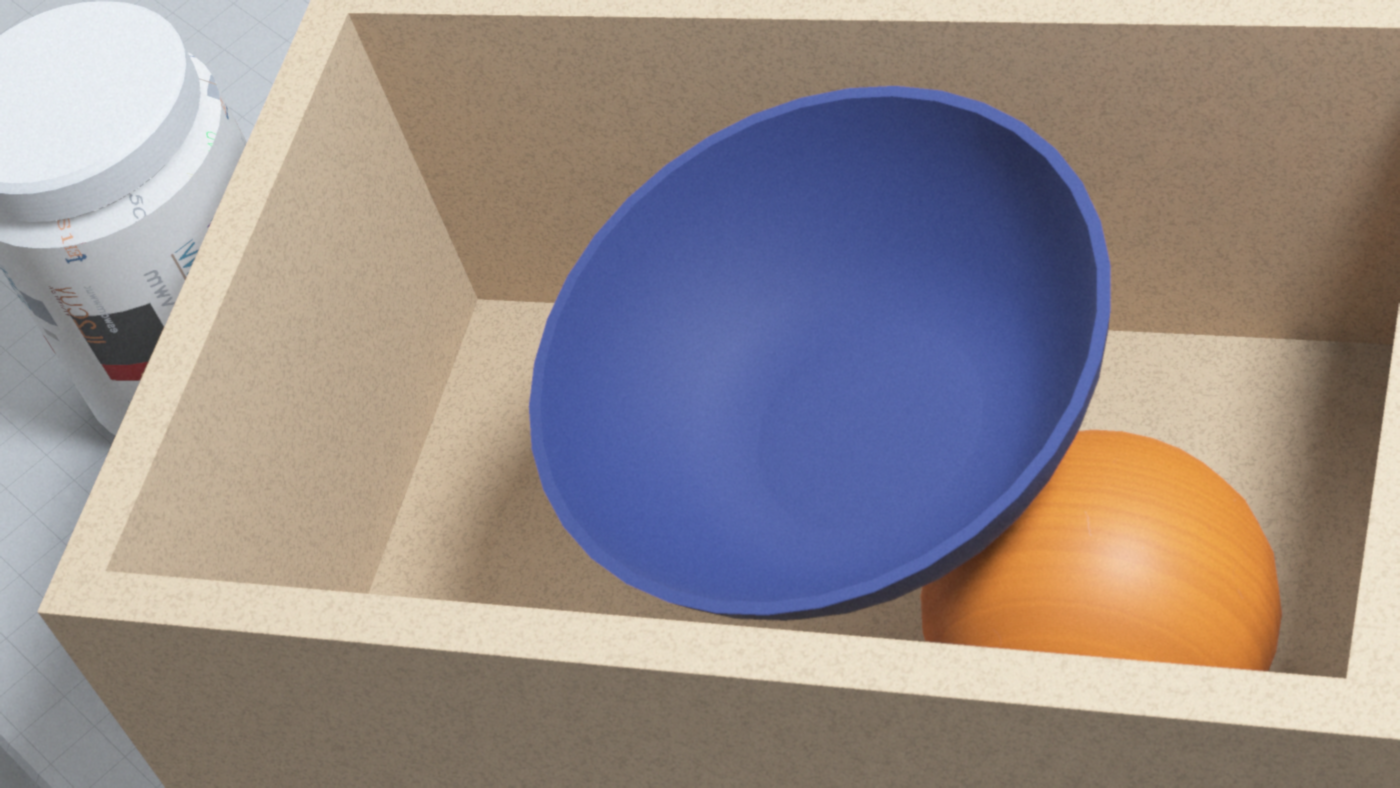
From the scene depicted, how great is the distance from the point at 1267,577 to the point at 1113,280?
129 millimetres

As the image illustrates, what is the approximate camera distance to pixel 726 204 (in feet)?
2.315

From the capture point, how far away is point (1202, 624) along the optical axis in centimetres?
64.3

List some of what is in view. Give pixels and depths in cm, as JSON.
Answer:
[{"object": "bowl", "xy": [823, 355], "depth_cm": 70.2}]

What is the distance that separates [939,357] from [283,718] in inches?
6.86

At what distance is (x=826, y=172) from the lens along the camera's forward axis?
0.702 m

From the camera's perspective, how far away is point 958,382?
26.87 inches

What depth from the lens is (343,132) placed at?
2.483 ft

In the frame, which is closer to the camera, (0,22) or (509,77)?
(509,77)

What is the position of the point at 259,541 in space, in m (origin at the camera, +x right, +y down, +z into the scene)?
(-0.110, 0.037, 0.726)

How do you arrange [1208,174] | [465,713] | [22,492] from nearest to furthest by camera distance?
[465,713]
[1208,174]
[22,492]

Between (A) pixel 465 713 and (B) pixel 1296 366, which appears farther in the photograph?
(B) pixel 1296 366

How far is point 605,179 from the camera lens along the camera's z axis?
2.574 ft

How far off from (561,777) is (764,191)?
0.152 metres

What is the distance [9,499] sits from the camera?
2.764ft

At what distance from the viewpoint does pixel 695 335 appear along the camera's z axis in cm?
70.7

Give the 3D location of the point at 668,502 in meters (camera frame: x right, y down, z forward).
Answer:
(-0.007, 0.025, 0.684)

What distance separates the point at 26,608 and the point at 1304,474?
1.155 ft
